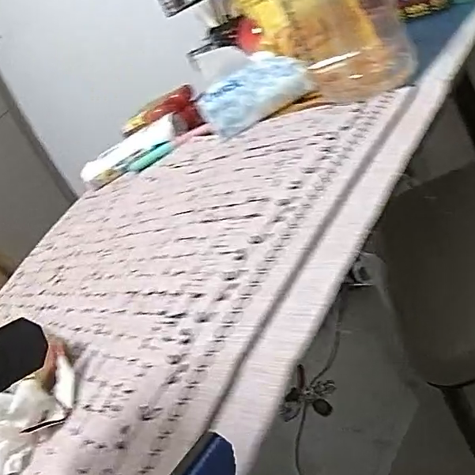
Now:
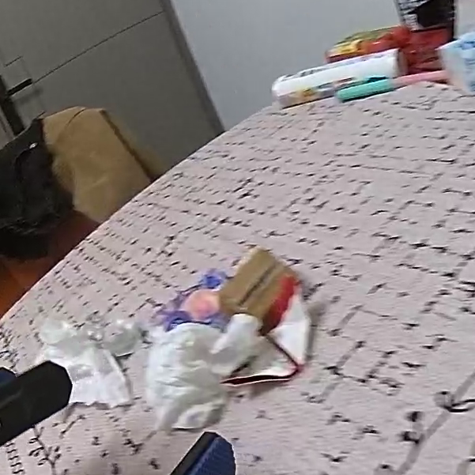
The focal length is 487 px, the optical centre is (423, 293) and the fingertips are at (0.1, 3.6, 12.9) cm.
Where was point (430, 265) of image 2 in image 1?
[152, 308]
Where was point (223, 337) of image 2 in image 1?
[15, 399]
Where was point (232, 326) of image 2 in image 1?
[19, 390]
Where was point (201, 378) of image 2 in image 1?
[8, 433]
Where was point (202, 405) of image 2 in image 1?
[17, 453]
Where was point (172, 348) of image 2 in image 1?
out of view
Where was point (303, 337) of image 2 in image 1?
[70, 388]
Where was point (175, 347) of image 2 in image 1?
out of view
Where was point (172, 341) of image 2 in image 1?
out of view
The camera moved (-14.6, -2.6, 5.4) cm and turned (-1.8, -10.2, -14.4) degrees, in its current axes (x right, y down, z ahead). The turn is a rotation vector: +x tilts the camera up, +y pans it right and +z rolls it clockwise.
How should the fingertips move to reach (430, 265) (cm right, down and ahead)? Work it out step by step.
Same point in image 1: (152, 308)
Lens distortion: too large to triangulate
Depth by eye ≈ 31.0 cm
Right of the camera = (x - centre x) · depth / focal length = (430 - 423) · 31.0 / 487 = 0.4 cm
Down from the camera = (y - centre y) · depth / focal length = (265 - 293) · 31.0 / 487 = -1.8 cm
From the fingertips = (right, down, depth) - fingertips = (0.4, -1.8, 31.0) - (0.1, 3.6, 12.9) = (0.3, -5.4, 18.1) cm
Between the fingers? no
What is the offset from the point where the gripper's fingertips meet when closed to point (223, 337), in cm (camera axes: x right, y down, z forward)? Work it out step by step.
Same point in image 1: (15, 399)
Lens distortion: too large to triangulate
Depth by eye ≈ 24.8 cm
Right of the camera ≈ -10.9 cm
Down from the camera ≈ 2.3 cm
From the fingertips = (right, down, depth) - fingertips = (-10.9, 2.3, 24.8) - (0.1, 3.6, 12.9) = (-11.0, -1.3, 11.9) cm
Between the fingers? no
